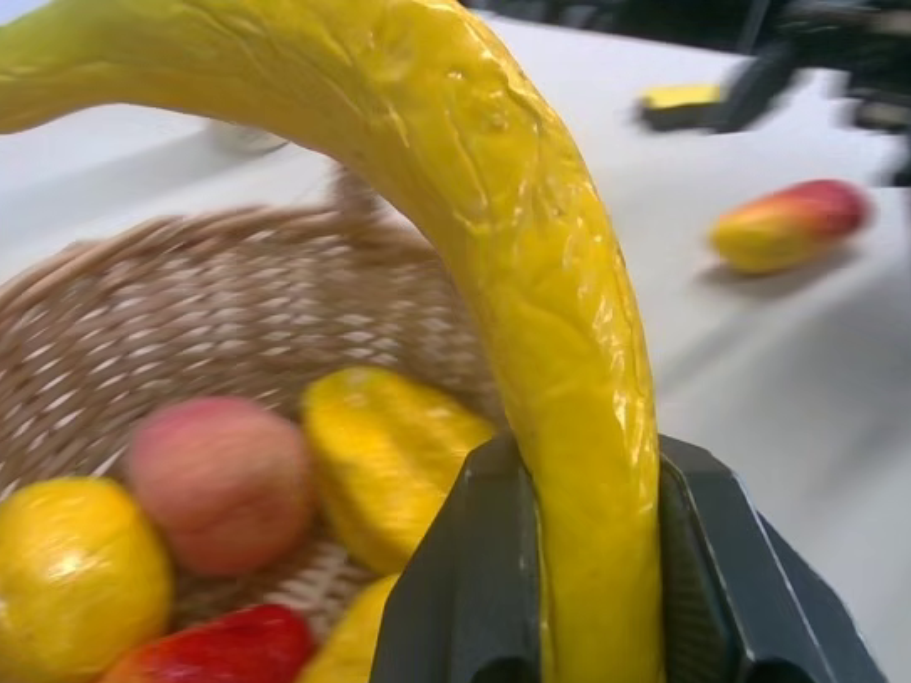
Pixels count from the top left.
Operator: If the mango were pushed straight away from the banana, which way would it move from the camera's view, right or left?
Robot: Left.
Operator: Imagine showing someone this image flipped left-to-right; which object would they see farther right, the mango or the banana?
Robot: The mango.
